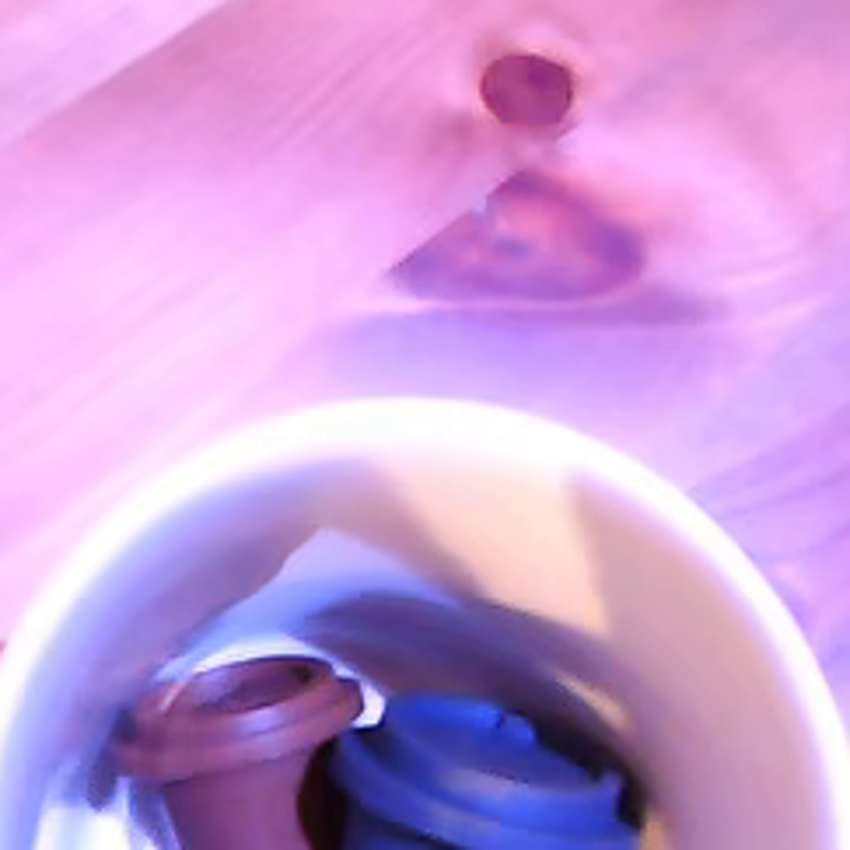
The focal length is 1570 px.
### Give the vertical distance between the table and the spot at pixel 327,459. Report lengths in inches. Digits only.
3.1

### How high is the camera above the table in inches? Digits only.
8.6

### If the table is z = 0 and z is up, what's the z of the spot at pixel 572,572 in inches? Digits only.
2.5

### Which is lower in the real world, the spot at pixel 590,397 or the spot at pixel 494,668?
spot at pixel 590,397

